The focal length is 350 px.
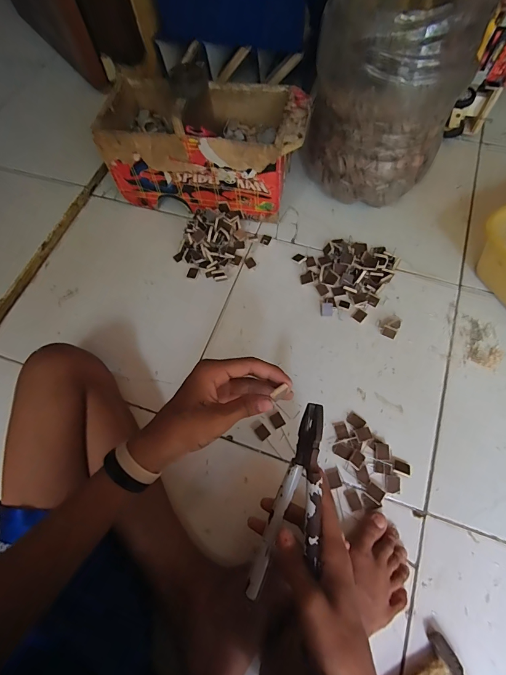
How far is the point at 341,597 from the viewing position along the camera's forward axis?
302mm

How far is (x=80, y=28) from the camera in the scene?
0.771 m

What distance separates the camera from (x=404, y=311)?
623mm

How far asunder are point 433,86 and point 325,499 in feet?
1.825

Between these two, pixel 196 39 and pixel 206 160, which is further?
pixel 196 39

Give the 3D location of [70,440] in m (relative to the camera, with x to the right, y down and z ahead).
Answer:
(-0.246, 0.139, 0.470)

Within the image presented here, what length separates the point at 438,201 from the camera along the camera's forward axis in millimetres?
714

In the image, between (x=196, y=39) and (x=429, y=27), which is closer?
(x=429, y=27)

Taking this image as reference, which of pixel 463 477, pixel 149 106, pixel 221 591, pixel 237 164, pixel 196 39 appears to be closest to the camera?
pixel 221 591

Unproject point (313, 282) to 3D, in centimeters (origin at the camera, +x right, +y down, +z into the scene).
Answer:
(11.2, -10.1, 64.5)

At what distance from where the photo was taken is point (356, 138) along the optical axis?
0.574 metres

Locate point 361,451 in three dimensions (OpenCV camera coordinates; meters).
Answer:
(0.164, 0.173, 0.530)

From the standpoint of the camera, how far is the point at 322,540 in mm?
333

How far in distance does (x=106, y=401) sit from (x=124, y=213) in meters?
0.412

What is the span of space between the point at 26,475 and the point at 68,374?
13.4 cm

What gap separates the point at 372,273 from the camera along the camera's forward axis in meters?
0.633

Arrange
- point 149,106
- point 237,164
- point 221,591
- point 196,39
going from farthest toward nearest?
1. point 196,39
2. point 149,106
3. point 237,164
4. point 221,591

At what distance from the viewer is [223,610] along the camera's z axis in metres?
0.418

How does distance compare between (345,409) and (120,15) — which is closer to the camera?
(345,409)

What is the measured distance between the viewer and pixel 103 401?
0.512 meters

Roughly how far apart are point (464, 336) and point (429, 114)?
35.5cm

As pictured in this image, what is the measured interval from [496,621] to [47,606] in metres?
0.528

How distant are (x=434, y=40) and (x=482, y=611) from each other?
751 mm
